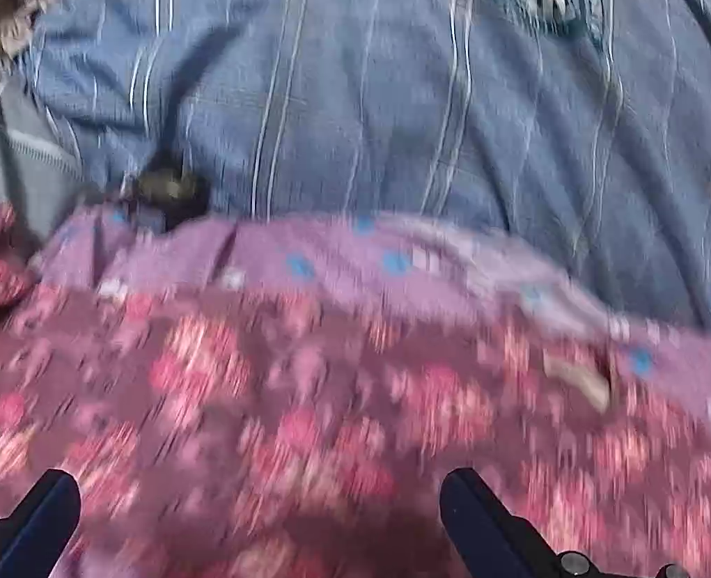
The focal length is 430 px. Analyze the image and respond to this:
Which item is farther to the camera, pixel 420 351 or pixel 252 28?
pixel 252 28

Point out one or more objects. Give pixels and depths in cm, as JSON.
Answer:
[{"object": "small garment", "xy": [295, 420], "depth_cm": 21.6}, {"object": "blue striped bedspread", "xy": [350, 66], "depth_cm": 32.5}]

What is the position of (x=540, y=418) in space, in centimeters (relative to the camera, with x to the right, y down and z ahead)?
(12.7, 7.9, 25.8)

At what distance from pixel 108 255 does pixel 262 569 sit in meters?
0.256

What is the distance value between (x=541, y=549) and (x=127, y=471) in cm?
18.2

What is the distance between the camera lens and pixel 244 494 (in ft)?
0.581

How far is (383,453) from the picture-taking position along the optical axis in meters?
0.215

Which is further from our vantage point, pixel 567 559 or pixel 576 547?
pixel 576 547

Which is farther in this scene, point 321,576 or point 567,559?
point 321,576

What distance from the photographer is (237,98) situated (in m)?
0.343

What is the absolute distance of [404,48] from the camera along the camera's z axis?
1.023 ft

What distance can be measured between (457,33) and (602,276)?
0.239 m

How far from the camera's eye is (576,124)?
0.313 meters

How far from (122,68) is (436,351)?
36.7 cm

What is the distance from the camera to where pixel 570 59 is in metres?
0.296

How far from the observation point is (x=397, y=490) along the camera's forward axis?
0.651ft

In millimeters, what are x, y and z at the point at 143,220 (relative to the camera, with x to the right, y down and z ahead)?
(-185, -66, 348)

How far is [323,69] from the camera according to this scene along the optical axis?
1.077 ft
